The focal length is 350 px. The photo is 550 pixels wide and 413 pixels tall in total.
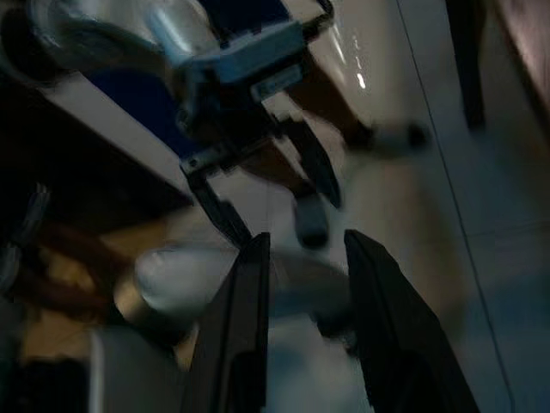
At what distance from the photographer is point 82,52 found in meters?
0.260

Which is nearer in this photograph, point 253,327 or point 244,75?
point 253,327

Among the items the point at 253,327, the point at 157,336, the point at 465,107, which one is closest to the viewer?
the point at 253,327

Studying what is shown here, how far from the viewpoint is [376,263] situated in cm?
8.8

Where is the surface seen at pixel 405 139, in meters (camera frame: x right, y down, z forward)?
(0.365, -0.167, 0.972)

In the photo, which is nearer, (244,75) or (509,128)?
(244,75)

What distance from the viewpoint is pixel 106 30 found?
0.243m

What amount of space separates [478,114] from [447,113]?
127mm

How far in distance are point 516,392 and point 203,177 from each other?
2.282 feet

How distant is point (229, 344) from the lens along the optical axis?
69 millimetres

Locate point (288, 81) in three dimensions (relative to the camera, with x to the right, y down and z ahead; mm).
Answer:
(8, -69, 204)

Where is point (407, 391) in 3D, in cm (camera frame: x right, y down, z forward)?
(2.6, 3.8, 6.8)

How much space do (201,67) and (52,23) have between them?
136 mm

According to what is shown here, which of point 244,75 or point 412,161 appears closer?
point 244,75

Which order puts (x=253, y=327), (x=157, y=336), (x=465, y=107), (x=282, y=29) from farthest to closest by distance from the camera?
1. (x=465, y=107)
2. (x=157, y=336)
3. (x=282, y=29)
4. (x=253, y=327)

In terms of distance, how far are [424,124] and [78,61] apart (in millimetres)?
912

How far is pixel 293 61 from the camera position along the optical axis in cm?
19.8

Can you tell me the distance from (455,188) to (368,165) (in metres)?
0.234

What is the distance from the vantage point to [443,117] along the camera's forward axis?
94.6cm

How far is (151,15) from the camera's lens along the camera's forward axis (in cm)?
23.5

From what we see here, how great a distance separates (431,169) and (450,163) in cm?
4.7

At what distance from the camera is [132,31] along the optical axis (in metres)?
0.242

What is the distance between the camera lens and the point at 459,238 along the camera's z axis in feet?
2.631
